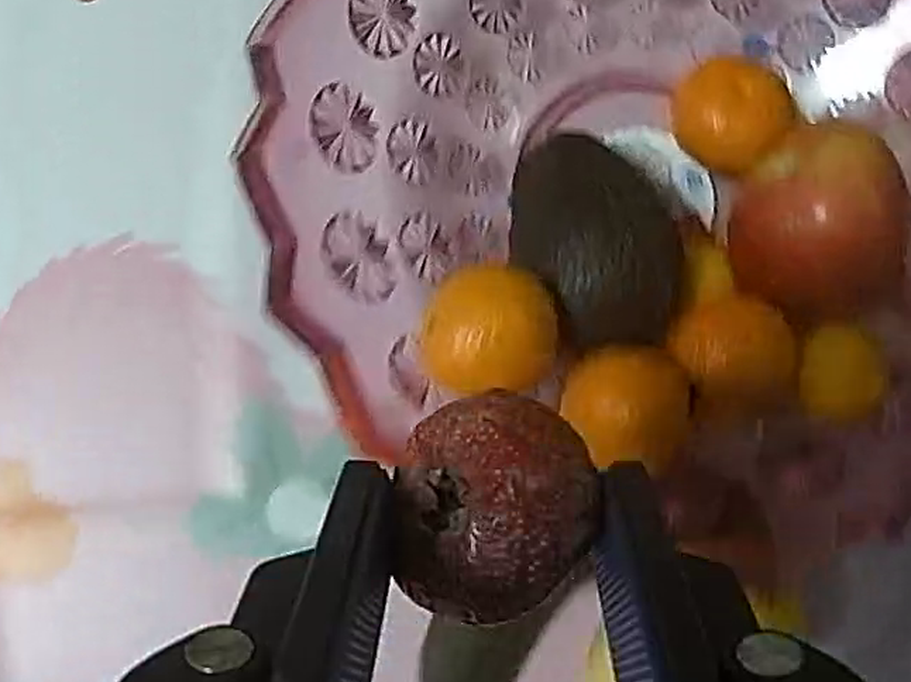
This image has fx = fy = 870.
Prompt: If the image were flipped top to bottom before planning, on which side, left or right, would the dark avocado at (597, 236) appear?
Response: Right.

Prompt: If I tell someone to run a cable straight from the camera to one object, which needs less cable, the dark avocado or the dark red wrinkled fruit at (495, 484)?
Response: The dark red wrinkled fruit.

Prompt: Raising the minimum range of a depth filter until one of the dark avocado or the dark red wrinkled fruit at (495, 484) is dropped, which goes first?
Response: The dark red wrinkled fruit.

